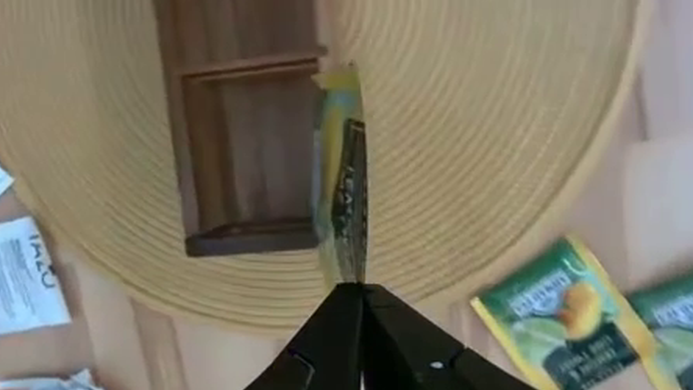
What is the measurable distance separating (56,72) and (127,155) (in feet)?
0.200

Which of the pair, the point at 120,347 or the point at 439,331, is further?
the point at 120,347

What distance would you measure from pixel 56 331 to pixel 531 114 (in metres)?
0.299

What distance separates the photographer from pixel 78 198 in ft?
0.939

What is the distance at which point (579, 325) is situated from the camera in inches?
10.65

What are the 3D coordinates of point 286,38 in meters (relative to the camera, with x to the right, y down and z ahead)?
(-0.032, -0.081, 0.266)

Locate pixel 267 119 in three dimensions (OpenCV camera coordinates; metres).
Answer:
(-0.042, -0.040, 0.269)

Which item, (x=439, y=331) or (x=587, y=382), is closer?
(x=439, y=331)

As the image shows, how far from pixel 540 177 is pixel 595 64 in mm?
61

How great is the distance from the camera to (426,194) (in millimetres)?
273

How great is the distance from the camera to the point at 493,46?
265 mm

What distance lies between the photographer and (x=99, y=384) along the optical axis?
0.969 feet

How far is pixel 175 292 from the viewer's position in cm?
28.6

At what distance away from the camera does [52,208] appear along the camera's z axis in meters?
0.287

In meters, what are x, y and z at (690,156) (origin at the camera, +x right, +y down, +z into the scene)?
(0.173, -0.019, 0.264)

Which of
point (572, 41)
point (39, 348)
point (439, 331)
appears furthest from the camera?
point (39, 348)

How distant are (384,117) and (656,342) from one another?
0.609 ft

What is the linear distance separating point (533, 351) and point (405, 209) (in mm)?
104

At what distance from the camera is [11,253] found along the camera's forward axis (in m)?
0.289

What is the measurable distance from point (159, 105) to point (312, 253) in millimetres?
118

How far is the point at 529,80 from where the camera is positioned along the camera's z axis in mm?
265

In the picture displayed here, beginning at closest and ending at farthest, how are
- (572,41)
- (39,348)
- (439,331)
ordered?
(439,331), (572,41), (39,348)
